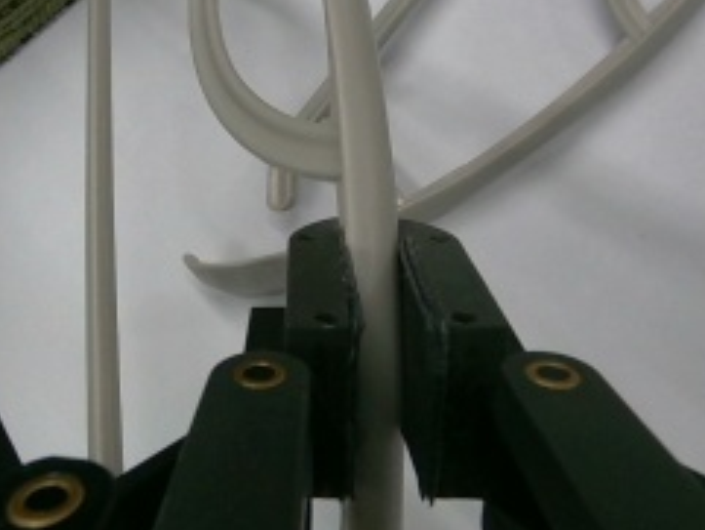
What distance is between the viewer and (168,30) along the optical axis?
0.964ft

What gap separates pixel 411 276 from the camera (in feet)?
0.301

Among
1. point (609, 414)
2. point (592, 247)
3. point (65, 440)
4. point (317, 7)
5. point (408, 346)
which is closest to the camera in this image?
point (609, 414)

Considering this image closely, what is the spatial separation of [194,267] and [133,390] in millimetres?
47

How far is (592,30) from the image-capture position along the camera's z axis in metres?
0.226

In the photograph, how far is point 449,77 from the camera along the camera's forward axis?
0.236 metres

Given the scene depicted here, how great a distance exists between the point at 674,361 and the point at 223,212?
0.510 ft

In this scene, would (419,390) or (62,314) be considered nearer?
(419,390)

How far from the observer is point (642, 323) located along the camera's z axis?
0.182 m

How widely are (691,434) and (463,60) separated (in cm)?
14.5

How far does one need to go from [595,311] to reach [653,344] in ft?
0.055

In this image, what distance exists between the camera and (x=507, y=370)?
0.072 meters

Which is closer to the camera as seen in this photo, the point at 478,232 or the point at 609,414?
the point at 609,414

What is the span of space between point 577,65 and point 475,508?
14.9 cm

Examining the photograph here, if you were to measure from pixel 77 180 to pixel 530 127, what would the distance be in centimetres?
18.8

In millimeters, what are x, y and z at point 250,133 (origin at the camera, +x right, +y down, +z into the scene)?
(-21, -27, 127)

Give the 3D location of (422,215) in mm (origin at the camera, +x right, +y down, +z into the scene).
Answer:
(23, -17, 213)

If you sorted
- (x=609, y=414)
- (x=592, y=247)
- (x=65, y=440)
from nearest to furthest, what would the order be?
(x=609, y=414) < (x=592, y=247) < (x=65, y=440)

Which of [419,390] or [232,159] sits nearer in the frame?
[419,390]

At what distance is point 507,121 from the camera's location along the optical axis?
0.724ft

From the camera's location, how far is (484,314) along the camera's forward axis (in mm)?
79

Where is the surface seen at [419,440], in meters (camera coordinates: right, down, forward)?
(0.008, 0.022, 0.083)

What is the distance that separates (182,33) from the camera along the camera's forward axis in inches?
11.40
